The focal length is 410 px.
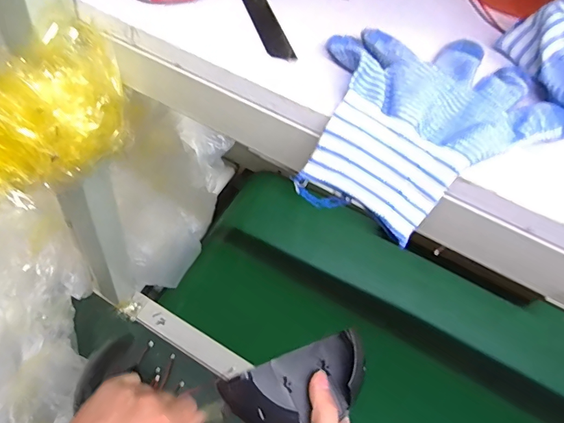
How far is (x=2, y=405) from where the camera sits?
1.526ft

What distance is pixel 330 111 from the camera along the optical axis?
26.2 centimetres

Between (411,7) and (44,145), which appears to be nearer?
(44,145)

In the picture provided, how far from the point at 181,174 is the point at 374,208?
20.72 inches

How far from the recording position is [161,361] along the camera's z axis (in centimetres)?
61.8

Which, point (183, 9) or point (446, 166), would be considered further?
point (183, 9)

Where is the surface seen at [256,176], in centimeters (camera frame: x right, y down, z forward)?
(-6.1, -7.8, 92.5)

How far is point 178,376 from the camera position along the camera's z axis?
612mm

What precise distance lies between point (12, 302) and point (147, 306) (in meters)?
0.21

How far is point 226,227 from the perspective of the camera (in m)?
0.87

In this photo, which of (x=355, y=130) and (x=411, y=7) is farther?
(x=411, y=7)

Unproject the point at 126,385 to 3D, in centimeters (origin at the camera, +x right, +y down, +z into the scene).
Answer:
(-12.7, 14.2, 31.7)

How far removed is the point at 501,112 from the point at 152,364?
55.1 cm

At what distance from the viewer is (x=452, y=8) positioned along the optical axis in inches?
14.91

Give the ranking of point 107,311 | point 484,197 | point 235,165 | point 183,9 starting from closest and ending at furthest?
point 484,197, point 183,9, point 107,311, point 235,165

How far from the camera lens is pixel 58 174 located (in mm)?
249

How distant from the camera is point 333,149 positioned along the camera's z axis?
263 mm

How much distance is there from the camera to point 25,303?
0.54 metres

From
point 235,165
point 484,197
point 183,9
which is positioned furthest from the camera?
point 235,165

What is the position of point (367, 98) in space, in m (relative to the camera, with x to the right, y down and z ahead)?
(0.049, -0.068, 0.263)

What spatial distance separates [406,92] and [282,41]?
0.09 metres

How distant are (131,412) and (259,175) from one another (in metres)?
0.67

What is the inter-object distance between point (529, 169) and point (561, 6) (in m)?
0.14
